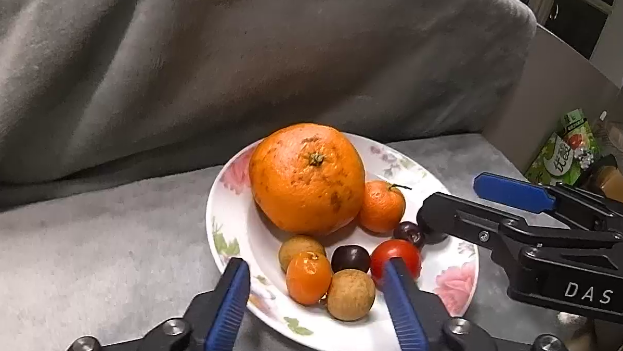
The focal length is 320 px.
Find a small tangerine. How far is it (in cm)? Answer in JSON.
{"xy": [381, 207], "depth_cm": 21.2}
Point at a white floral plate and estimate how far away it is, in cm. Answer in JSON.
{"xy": [215, 212], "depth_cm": 17.9}
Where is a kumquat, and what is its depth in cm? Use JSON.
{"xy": [309, 277], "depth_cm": 15.9}
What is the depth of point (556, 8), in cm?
128.6
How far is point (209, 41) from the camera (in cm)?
17.6
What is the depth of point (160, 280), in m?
0.167
